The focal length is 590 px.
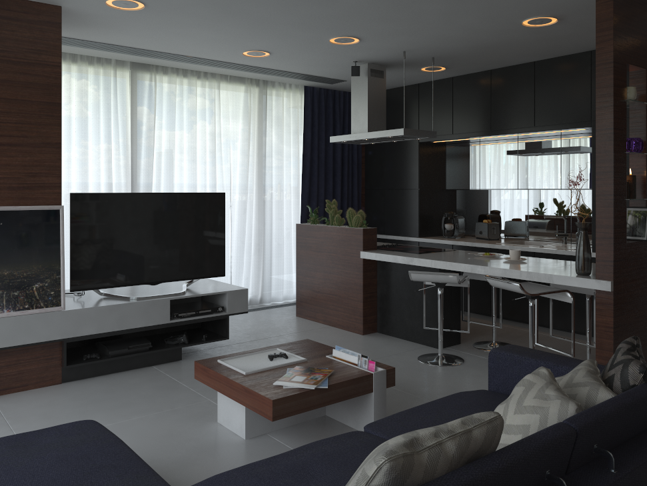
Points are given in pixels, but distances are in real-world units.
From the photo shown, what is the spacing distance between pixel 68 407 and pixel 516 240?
4729mm

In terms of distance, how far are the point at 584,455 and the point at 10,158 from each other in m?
3.60

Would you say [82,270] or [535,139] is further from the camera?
[535,139]

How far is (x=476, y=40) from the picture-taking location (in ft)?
15.6

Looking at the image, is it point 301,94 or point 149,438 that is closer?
point 149,438

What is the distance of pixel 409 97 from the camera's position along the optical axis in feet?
22.3

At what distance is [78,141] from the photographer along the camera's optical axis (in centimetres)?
545

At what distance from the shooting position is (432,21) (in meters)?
4.19

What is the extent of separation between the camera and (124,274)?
4.44 m

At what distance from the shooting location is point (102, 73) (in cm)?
554

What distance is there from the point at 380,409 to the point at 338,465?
1.07 meters

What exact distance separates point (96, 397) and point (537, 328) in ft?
10.0

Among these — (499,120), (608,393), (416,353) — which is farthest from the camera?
(499,120)

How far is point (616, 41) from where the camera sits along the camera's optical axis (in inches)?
137

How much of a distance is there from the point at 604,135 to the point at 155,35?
3.39 meters

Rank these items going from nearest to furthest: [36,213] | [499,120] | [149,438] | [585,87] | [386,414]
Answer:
[149,438]
[386,414]
[36,213]
[585,87]
[499,120]

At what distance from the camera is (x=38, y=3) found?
3.77m

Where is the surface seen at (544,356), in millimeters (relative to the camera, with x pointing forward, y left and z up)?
(2885, -1061, -542)

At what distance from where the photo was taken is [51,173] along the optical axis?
3.93 meters

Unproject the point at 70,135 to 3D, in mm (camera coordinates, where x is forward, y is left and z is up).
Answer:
(5390, 2335, 991)

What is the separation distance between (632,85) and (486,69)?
226cm

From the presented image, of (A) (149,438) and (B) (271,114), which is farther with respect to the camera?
(B) (271,114)

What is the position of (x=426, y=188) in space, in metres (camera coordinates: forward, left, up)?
(6.86, -1.20, 0.64)
